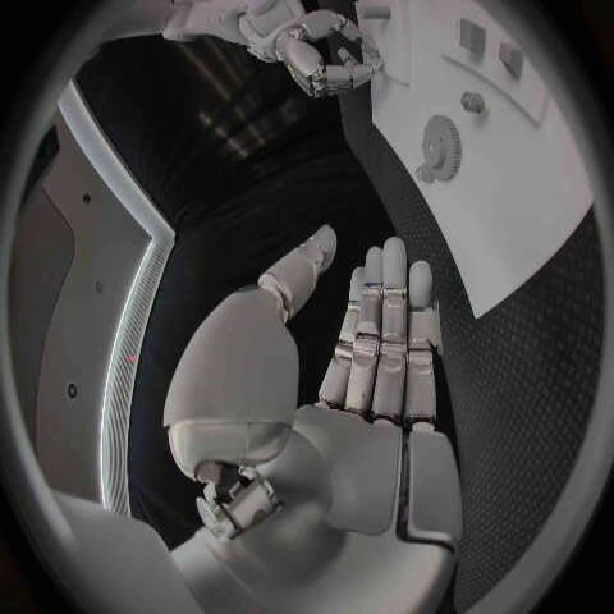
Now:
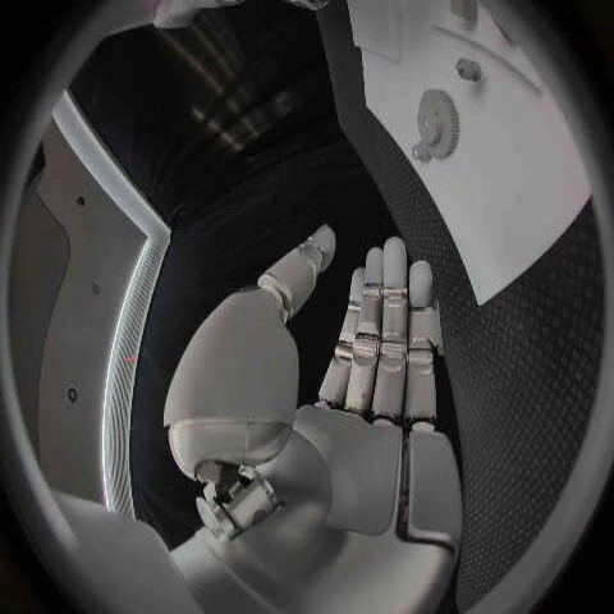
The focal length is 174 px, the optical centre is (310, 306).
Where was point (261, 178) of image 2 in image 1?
[266, 185]
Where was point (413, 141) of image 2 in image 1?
[417, 162]
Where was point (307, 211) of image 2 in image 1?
[311, 220]
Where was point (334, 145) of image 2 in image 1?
[339, 155]
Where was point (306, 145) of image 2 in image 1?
[311, 154]
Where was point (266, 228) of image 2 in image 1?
[270, 235]
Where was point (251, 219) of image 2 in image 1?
[255, 225]
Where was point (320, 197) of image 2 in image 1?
[324, 207]
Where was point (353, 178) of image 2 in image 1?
[357, 189]
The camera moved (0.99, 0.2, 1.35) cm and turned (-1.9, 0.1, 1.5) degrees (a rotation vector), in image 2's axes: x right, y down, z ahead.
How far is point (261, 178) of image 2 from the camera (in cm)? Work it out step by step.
Match in image 1: (266, 185)
Lens distortion: too large to triangulate
Estimated depth: about 114.4 cm
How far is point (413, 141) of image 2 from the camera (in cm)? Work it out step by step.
Match in image 1: (417, 162)
Lens distortion: too large to triangulate
Estimated depth: about 17.6 cm
